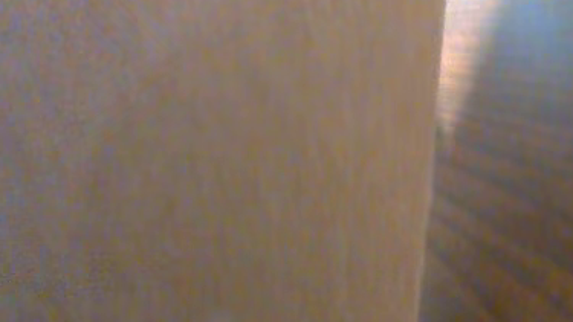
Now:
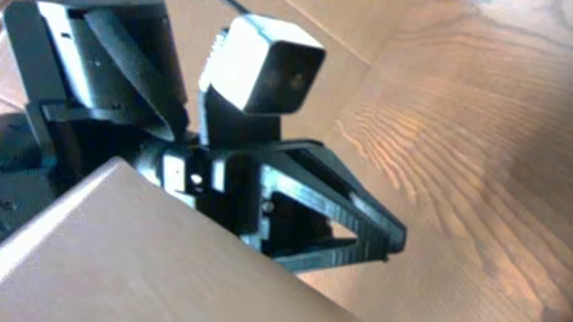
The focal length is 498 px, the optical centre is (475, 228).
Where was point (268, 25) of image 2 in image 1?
out of view
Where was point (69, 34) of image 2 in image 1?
out of view
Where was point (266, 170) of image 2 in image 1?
out of view
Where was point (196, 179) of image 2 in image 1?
out of view
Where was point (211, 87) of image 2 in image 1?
out of view
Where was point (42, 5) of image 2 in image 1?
out of view
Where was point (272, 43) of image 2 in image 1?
out of view
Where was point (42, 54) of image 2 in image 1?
out of view
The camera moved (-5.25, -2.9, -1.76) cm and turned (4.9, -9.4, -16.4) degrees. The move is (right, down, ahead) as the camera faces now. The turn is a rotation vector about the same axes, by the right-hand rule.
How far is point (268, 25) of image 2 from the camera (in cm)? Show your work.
Match in image 1: out of view, so can't triangulate
Depth by eye ≈ 23.6 cm
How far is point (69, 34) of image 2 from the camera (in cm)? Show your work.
Match in image 1: out of view, so can't triangulate
Depth by eye ≈ 23.9 cm
